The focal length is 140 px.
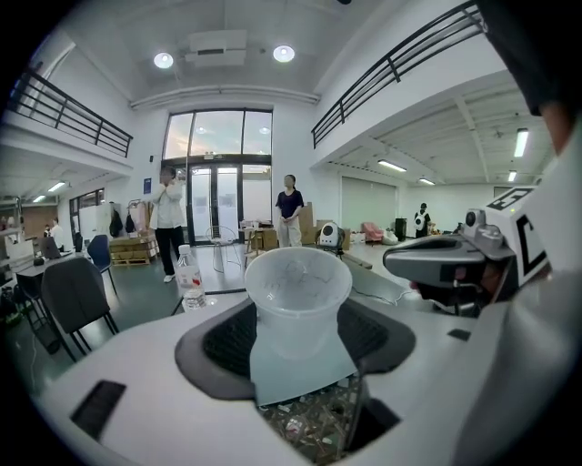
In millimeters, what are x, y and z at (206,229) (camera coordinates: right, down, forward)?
(-2555, -76, 3708)

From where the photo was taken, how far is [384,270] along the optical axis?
103.60 inches

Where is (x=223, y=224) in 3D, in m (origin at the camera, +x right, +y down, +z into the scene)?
(-2.073, -0.240, 3.845)

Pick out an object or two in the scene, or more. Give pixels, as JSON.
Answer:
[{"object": "cup", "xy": [297, 296]}, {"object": "tray", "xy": [299, 377]}]

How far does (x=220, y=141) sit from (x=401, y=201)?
782.3 cm

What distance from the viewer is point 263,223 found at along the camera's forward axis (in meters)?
2.117

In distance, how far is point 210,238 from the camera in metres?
3.762

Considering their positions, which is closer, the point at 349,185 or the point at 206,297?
the point at 206,297

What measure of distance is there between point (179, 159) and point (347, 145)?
4579 mm

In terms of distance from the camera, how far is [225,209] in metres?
3.802

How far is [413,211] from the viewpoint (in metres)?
5.093

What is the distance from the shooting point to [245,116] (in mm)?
3510

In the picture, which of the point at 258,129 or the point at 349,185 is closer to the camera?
the point at 258,129

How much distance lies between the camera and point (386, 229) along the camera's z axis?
5397 mm

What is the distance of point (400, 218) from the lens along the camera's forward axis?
17.404ft

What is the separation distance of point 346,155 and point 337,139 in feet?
2.683

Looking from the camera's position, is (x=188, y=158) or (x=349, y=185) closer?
(x=188, y=158)

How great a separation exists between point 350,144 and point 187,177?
4.398 meters
